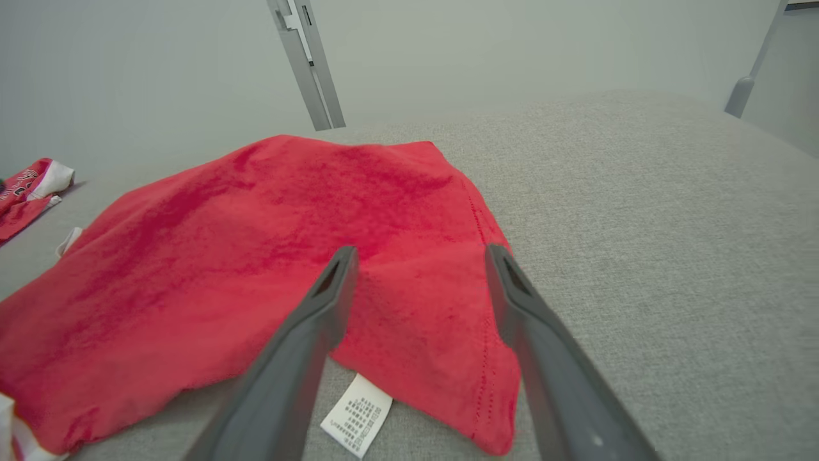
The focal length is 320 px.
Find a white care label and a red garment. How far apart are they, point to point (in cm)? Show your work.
White care label: at (356, 417), depth ≈ 15.2 cm
Red garment: at (151, 314), depth ≈ 20.4 cm
Difference in the image plane ≈ 14.9 cm
Depth difference = 20.4 - 15.2 = 5.2 cm
Distance = sqrt(difference in the image plane^2 + depth difference^2) = sqrt(14.9^2 + 5.2^2) = 15.8 cm
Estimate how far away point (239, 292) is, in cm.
20.9
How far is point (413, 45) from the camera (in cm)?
64.8
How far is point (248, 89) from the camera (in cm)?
70.2
